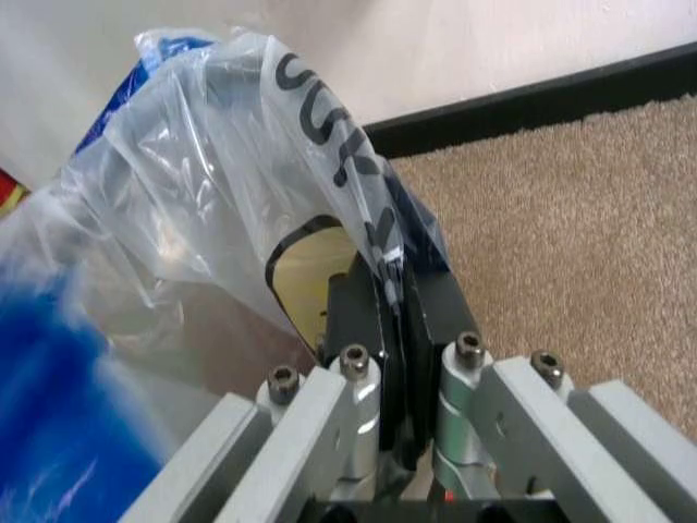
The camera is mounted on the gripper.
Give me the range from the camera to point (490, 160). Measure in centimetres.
about 45.2 cm

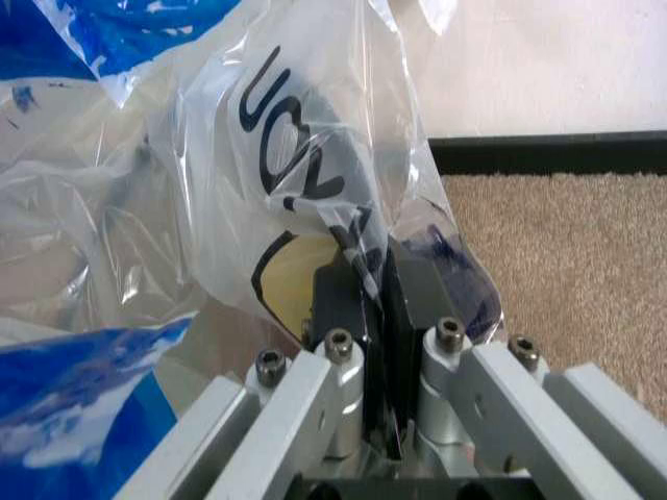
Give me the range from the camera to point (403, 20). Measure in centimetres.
about 35.5 cm

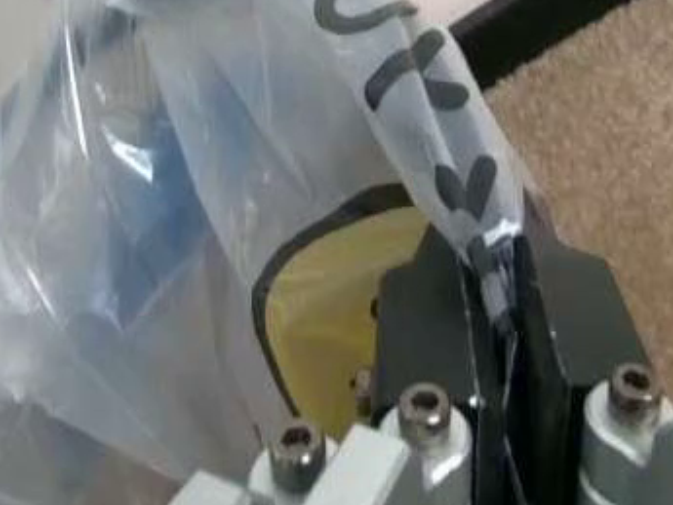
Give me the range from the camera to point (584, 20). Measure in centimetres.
about 41.8 cm

